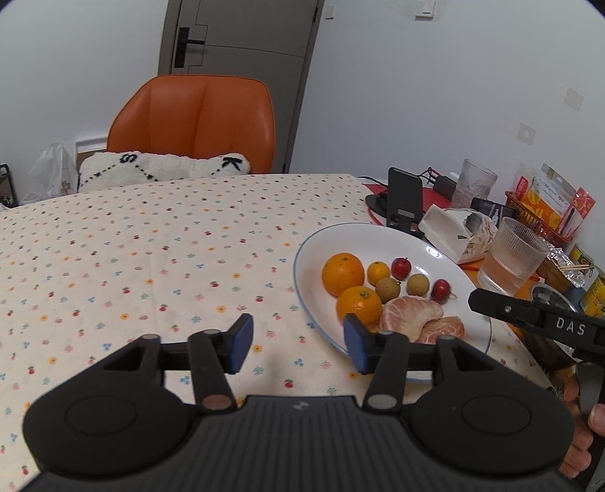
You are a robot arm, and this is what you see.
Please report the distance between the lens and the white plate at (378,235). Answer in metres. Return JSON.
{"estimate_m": 0.320}
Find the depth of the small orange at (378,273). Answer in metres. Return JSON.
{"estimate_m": 0.278}
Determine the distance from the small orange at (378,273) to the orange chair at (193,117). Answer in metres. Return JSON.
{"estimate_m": 0.654}
